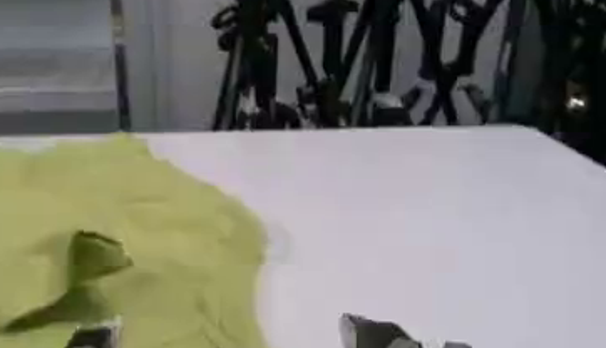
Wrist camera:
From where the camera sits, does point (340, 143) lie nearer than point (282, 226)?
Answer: No.
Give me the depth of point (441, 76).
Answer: 51.7 inches.
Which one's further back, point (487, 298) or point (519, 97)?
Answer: Point (519, 97).
